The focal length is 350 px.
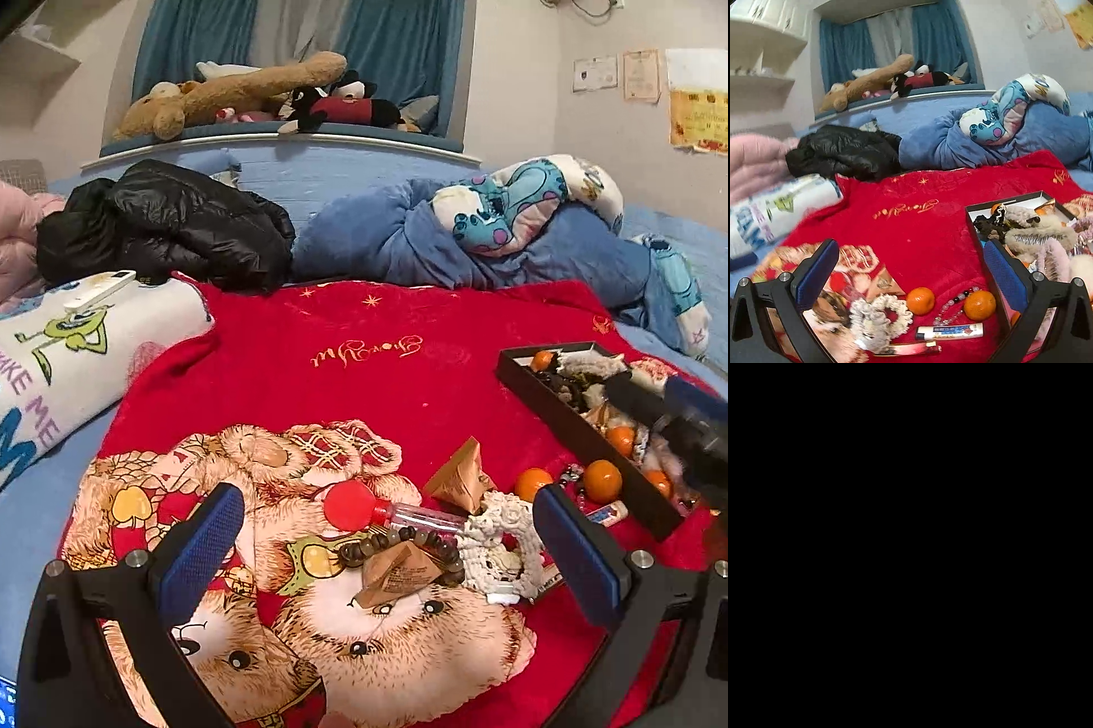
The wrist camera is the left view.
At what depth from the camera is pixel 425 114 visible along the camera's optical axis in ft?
4.165

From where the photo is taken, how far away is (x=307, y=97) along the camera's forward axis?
98.6cm

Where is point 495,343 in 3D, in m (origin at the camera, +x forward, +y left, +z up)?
(0.541, -0.218, 0.035)

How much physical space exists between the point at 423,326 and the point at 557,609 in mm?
482

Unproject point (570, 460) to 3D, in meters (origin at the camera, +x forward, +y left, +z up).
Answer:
(0.303, -0.216, -0.100)

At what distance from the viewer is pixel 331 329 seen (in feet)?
1.786

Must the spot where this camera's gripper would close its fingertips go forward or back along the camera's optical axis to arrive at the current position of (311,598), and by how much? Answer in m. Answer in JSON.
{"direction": "forward", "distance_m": 0.044}

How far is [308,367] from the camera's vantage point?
435 millimetres

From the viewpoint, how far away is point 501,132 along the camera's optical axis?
1.137m

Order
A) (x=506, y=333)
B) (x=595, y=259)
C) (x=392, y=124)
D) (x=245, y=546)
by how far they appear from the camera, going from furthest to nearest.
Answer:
(x=392, y=124) > (x=595, y=259) > (x=506, y=333) > (x=245, y=546)

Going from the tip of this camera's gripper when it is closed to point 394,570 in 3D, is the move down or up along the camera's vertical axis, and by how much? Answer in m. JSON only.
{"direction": "down", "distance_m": 0.074}

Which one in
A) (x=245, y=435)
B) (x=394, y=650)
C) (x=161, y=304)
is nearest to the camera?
(x=394, y=650)

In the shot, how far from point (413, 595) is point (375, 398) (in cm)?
22.8

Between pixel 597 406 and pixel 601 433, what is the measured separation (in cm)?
4.0

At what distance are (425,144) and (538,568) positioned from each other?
4.544 ft

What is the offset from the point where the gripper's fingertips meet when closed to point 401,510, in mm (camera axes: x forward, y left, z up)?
(100, -17, -61)

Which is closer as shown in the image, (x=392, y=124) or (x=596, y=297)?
(x=596, y=297)

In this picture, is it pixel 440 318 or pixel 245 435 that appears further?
pixel 440 318

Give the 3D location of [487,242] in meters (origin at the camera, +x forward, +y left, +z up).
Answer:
(0.749, -0.290, 0.297)

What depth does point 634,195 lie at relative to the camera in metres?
0.841

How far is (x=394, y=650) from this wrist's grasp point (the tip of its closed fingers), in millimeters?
123

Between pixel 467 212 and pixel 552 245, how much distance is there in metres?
0.224

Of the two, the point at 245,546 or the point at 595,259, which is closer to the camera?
the point at 245,546

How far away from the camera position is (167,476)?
8.91 inches

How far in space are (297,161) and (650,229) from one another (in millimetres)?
1274

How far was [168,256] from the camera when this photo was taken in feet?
1.919

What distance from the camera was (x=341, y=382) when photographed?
40.8 centimetres
